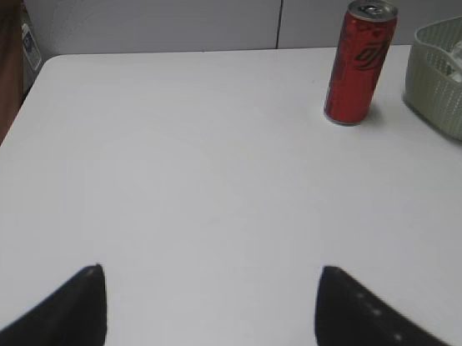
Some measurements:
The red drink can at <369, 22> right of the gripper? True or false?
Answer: True.
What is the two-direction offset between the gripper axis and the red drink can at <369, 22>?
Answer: Aligning the claw with the red drink can at <369, 22> in the tool frame takes 17.2 centimeters right and 8.3 centimeters up.
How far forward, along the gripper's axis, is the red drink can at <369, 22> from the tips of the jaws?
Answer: Projected onto the approach axis, the distance from the fingertips to the red drink can at <369, 22> comes to 36.9 centimeters.
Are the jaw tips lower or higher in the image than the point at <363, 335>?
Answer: The jaw tips are higher in the image.
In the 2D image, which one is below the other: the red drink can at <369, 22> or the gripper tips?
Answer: In the 2D image, the gripper tips are below the red drink can at <369, 22>.
